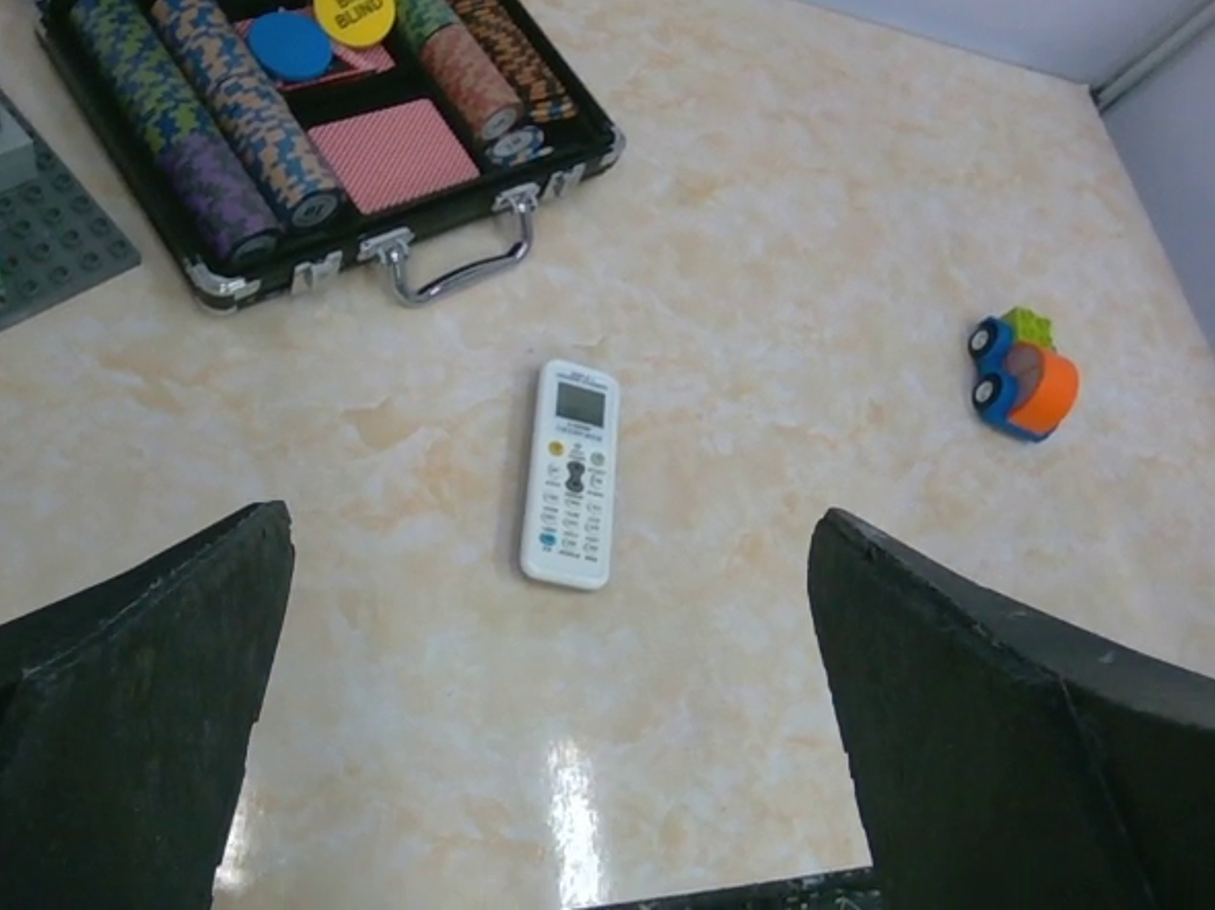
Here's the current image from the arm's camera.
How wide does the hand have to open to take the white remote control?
4.8 centimetres
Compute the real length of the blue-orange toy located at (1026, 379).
10.0 centimetres
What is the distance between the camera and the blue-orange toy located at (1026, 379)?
63.2 centimetres
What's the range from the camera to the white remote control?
49.0 centimetres
